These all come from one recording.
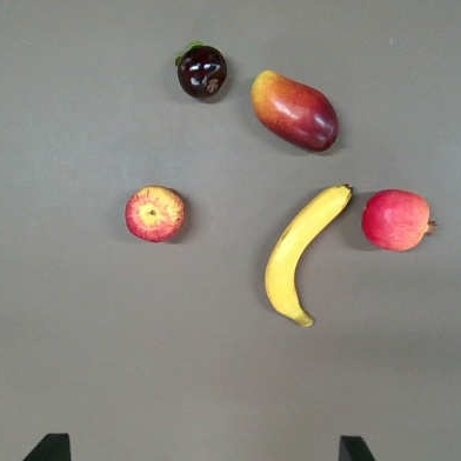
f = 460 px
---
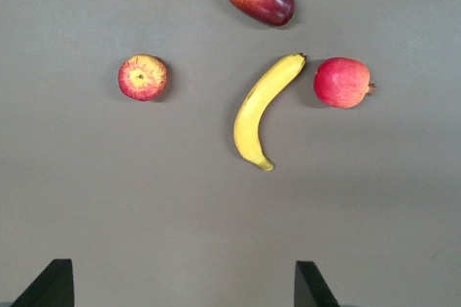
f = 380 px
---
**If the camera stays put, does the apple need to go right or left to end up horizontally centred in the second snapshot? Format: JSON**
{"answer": "right"}

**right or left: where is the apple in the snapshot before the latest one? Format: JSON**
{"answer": "left"}

